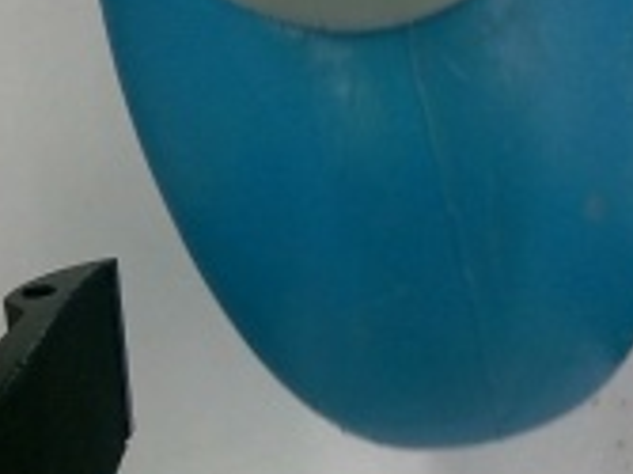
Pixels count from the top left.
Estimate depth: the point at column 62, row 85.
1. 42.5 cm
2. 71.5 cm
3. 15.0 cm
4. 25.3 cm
4.
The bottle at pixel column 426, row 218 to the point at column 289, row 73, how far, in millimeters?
13 mm
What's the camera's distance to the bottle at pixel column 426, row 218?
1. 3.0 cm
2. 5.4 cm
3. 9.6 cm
2.
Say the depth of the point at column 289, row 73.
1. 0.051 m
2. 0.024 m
1.
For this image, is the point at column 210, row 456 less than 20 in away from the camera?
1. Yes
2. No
1.
